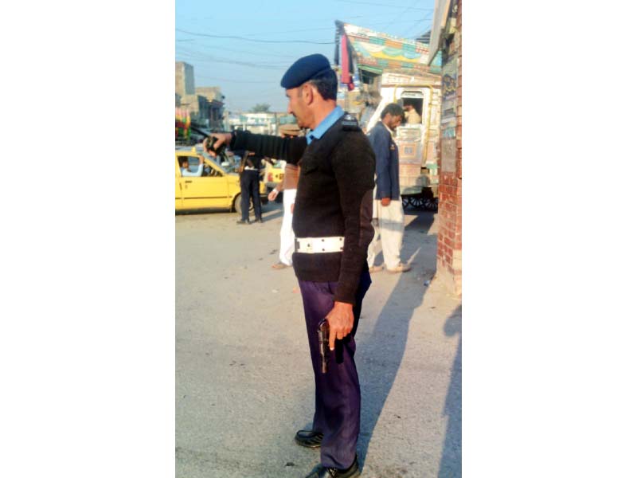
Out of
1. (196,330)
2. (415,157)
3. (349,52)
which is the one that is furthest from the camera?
(349,52)

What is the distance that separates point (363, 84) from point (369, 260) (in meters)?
10.9

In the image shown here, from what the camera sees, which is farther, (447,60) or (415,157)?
(415,157)

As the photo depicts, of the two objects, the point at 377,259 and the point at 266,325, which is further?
the point at 377,259

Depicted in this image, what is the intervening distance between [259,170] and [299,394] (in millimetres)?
8982

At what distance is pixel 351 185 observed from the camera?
238cm

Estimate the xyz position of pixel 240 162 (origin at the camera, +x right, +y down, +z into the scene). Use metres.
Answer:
(-1.66, -1.63, 12.09)

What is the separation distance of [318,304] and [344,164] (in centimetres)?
70

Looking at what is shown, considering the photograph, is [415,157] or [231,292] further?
[415,157]

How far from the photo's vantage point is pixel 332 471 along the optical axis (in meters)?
2.71

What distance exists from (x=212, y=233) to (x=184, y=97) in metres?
19.9

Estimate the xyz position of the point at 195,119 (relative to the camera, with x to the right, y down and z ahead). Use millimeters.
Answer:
(-8849, -8620, 40656)

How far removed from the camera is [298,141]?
9.35 ft

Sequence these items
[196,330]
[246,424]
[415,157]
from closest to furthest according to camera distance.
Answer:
[246,424] → [196,330] → [415,157]

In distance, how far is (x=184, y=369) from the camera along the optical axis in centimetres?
426

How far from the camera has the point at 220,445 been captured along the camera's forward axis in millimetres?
3145

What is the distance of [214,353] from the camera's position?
4602 millimetres

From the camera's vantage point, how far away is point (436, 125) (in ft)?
39.4

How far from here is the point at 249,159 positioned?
12.1 metres

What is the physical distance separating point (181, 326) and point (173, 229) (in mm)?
4176

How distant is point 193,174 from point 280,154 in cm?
1138

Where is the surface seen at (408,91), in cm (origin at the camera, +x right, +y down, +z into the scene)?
(196, -323, 1234)

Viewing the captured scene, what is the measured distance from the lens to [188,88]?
11359 mm
